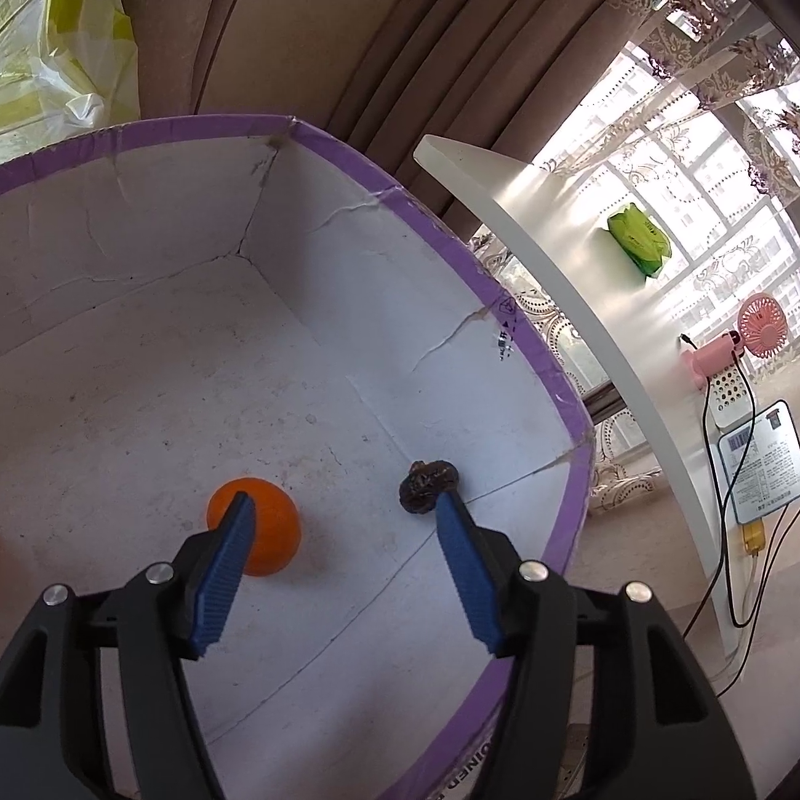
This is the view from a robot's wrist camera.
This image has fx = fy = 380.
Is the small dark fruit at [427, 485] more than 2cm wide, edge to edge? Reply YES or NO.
YES.
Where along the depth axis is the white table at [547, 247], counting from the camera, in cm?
Maybe 21.6cm.
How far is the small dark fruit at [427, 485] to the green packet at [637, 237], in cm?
Around 64.7cm.
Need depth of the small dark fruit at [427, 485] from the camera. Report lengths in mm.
Close to 210mm.
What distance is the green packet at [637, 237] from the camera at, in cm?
48.2cm, roughly.
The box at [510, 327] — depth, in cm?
17.1cm from the camera.
